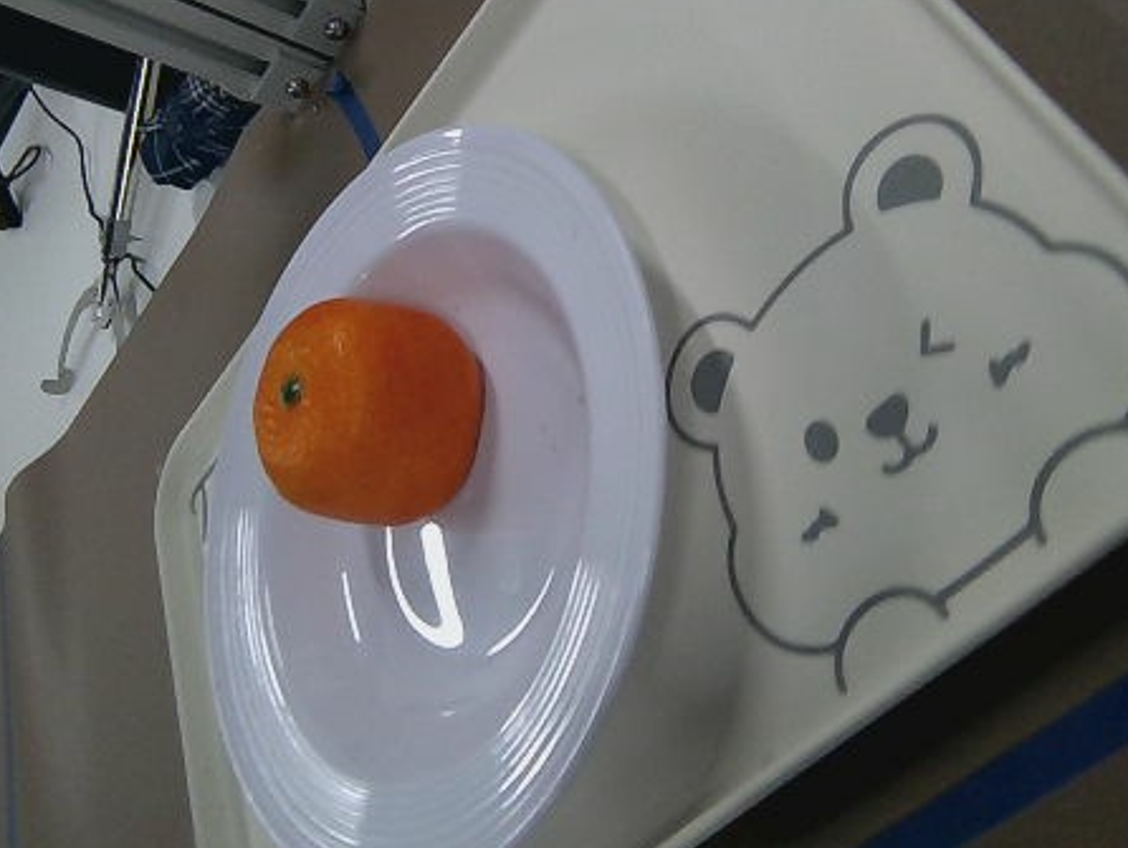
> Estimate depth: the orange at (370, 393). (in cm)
It's about 33.9 centimetres away.
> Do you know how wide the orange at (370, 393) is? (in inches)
Probably around 2.7 inches.
